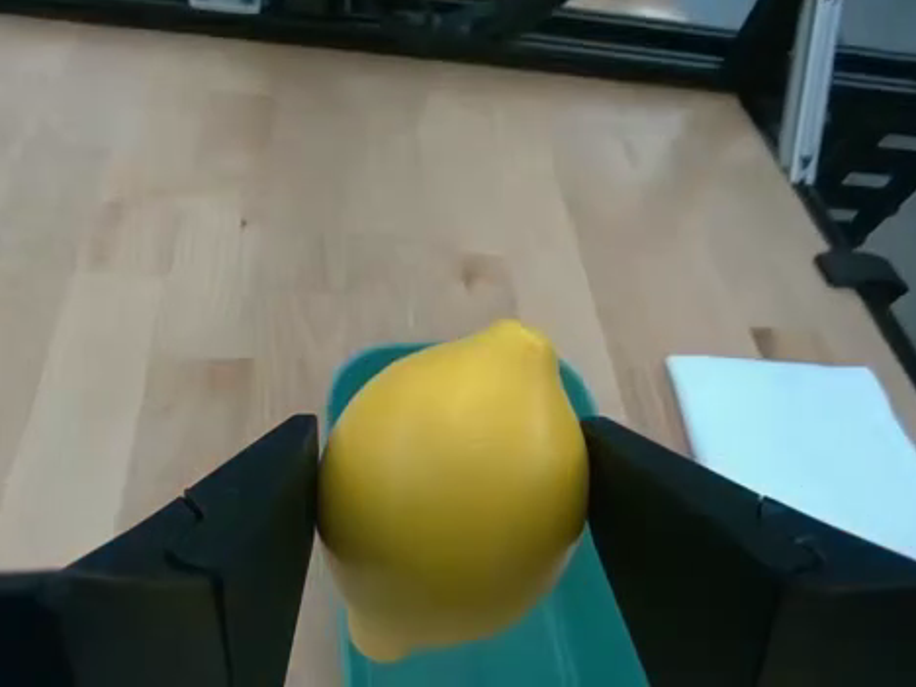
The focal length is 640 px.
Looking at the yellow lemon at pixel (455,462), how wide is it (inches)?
1.6 in.
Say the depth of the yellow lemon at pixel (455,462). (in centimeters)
8.2 cm.
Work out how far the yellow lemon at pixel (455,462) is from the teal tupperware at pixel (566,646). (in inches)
7.8 in.
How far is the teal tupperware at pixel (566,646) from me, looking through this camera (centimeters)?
24.3 cm.
